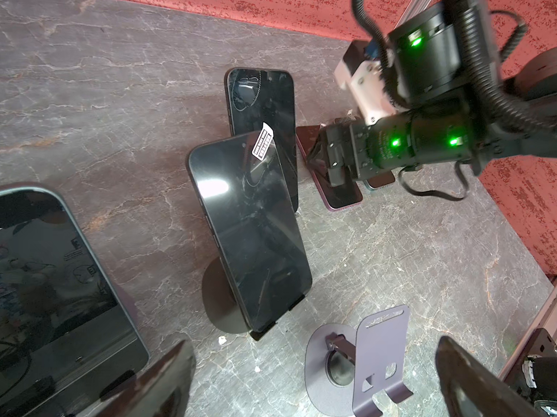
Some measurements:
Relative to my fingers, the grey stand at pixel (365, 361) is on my right.
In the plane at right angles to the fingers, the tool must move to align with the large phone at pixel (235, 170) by 5.7 cm to the left and 3.3 cm up.
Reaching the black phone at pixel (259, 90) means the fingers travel 5.0 cm to the left, 8.1 cm up and 19.1 cm forward.
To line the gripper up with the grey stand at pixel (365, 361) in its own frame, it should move 4.2 cm to the right and 10.2 cm down.
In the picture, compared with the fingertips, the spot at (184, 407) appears lower.
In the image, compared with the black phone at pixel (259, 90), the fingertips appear lower.
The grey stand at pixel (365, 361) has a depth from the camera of 19.8 cm.
